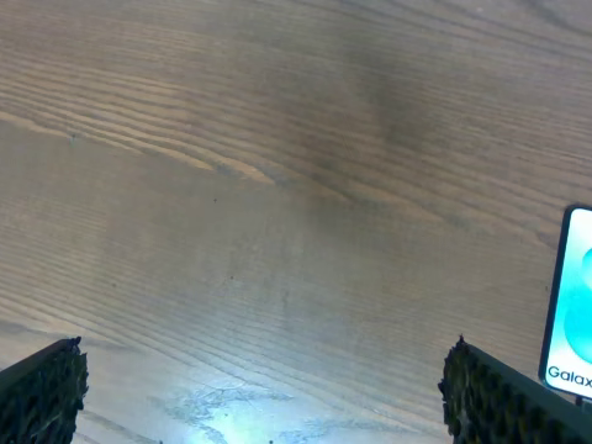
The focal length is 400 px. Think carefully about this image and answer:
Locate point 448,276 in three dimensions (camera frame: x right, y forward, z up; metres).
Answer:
(0.134, 0.365, -0.049)

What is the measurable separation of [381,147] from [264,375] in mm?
236

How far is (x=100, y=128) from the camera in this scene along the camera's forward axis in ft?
1.304

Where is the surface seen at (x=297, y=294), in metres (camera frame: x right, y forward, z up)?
(0.001, 0.363, -0.065)

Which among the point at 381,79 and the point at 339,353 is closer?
the point at 339,353

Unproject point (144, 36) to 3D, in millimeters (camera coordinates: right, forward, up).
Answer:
(-163, 418, 200)

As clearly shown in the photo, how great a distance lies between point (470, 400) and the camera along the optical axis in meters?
0.086

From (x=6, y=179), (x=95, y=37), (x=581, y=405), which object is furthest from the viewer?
(x=95, y=37)

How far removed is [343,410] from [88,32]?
461 mm

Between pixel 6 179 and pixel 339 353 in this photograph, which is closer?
pixel 339 353

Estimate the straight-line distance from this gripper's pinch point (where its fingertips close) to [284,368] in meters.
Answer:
0.273

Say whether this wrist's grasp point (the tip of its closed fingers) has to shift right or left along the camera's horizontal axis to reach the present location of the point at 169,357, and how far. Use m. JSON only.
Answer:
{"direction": "left", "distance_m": 0.106}

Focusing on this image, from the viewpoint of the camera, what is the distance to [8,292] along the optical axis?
1.198ft

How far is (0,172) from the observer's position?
389 mm

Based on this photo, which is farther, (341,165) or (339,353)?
(341,165)

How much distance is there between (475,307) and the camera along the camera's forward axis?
1.180 ft

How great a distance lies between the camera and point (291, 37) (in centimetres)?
41.4

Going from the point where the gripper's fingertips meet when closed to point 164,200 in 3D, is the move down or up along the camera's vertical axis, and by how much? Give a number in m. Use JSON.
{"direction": "up", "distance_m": 0.055}

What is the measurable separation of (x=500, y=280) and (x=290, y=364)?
198 millimetres

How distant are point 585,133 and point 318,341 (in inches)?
12.33

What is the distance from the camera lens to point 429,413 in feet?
1.126

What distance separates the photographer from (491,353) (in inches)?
13.86

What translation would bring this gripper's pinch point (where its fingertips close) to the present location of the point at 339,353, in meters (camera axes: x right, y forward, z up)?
(0.045, 0.258, -0.081)

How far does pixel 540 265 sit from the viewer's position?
366 mm

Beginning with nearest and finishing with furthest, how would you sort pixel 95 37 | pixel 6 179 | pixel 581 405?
1. pixel 581 405
2. pixel 6 179
3. pixel 95 37

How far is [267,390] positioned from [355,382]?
7.7 cm

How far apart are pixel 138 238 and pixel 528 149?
0.377 metres
